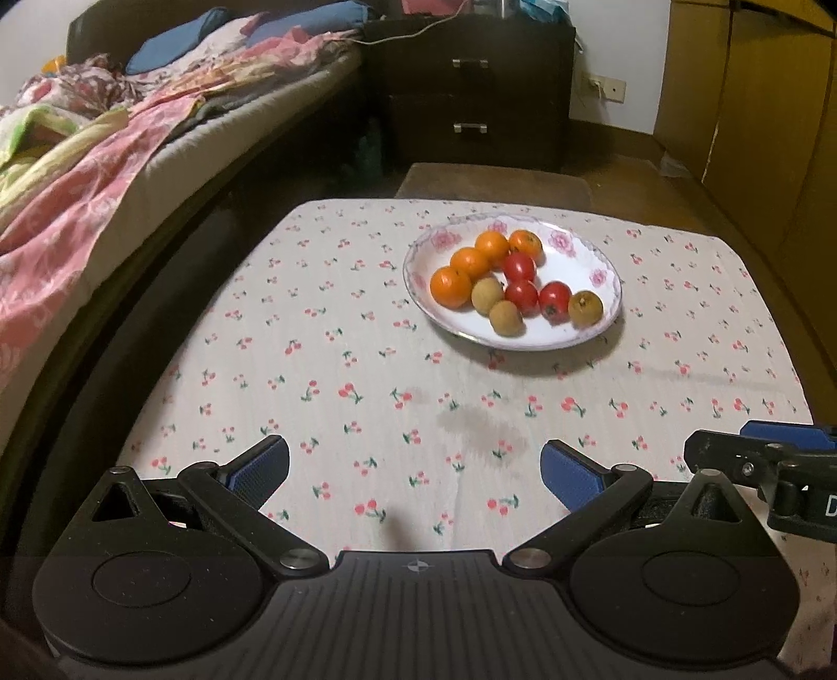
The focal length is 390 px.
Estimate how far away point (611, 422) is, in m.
0.25
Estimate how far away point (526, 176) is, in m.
0.54
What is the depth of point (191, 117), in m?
0.35
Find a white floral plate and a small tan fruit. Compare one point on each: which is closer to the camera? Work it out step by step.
White floral plate: at (576, 263), depth: about 34.7 cm
Small tan fruit: at (486, 293), depth: about 30.3 cm
Comparison: 30.3 < 34.7
Answer: small tan fruit
